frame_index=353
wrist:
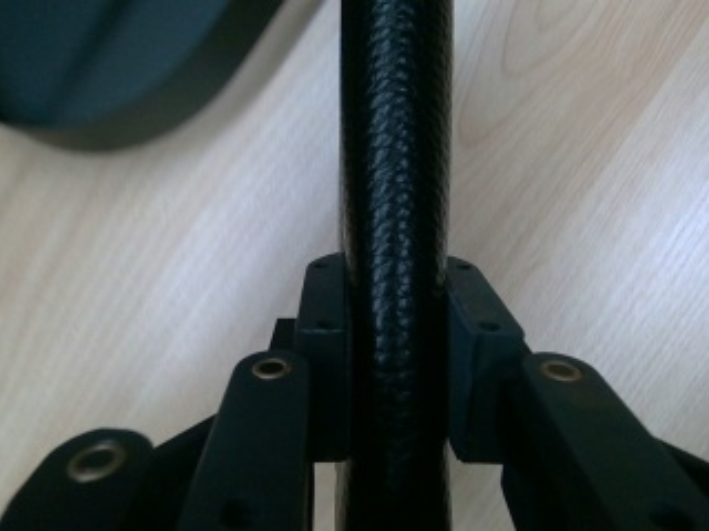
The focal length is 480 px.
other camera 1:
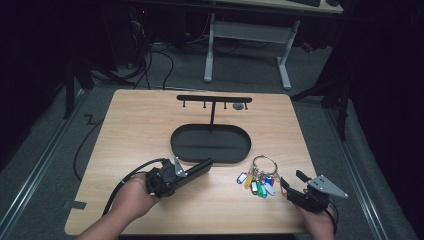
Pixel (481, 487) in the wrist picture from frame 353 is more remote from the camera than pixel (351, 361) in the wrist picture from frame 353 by 3.4 inches.
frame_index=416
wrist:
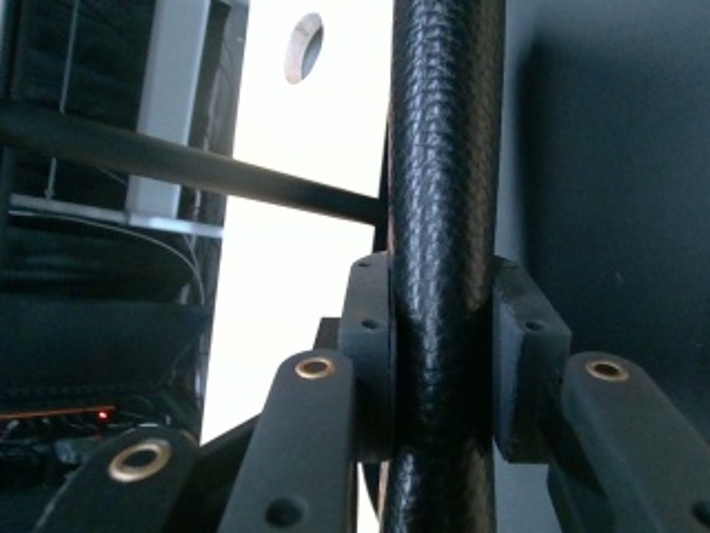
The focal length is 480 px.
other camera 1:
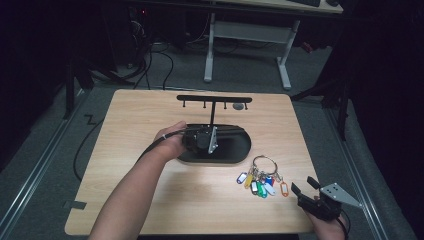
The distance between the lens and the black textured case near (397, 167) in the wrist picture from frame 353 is 3.5 inches.
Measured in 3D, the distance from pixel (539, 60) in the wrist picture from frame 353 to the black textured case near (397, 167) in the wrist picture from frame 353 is 4.8 inches.
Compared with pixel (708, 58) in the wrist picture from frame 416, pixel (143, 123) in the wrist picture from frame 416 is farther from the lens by 52.4 inches.
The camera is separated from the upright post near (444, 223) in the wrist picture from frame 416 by 3.5 inches.
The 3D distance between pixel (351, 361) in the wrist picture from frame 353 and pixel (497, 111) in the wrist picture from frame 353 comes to 5.2 inches.
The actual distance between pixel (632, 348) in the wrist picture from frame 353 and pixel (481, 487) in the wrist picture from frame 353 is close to 2.8 inches.
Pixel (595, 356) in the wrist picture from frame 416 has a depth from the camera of 2.8 inches.
